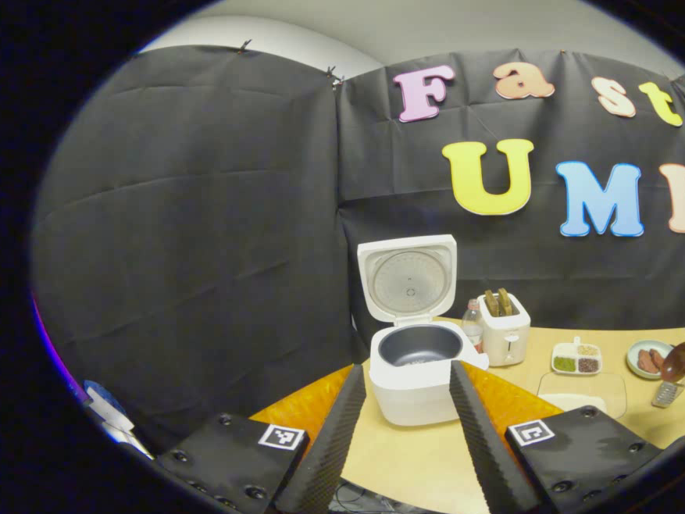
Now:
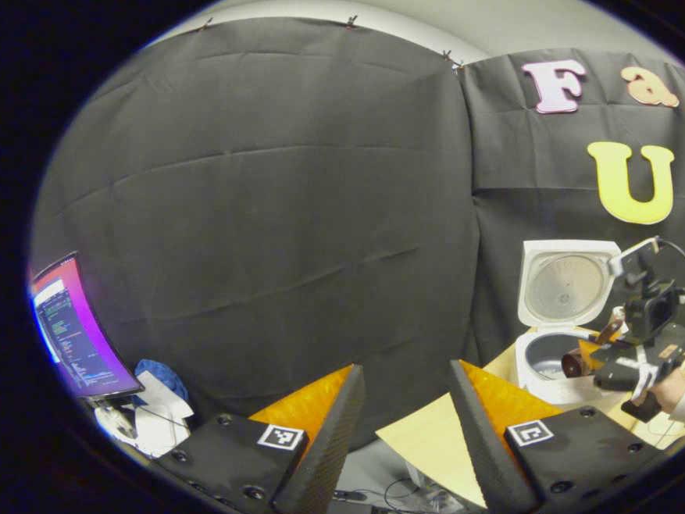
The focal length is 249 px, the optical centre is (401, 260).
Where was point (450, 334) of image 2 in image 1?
[334, 339]
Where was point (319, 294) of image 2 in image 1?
[201, 310]
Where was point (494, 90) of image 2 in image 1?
[365, 103]
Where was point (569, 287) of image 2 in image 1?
[413, 281]
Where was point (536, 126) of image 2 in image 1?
[397, 135]
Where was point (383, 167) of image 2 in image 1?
[247, 189]
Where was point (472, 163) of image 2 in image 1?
[337, 177]
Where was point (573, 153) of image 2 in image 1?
[430, 157]
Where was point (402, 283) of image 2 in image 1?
[274, 295]
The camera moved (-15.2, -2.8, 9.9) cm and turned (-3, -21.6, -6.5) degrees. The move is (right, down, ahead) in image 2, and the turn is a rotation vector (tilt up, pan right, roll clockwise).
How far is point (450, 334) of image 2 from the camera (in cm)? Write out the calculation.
In image 1: (334, 339)
Lens distortion: too large to triangulate
Depth ≈ 110.5 cm
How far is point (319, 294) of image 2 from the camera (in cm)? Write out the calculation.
In image 1: (201, 310)
Lens distortion: too large to triangulate
Depth ≈ 71.1 cm
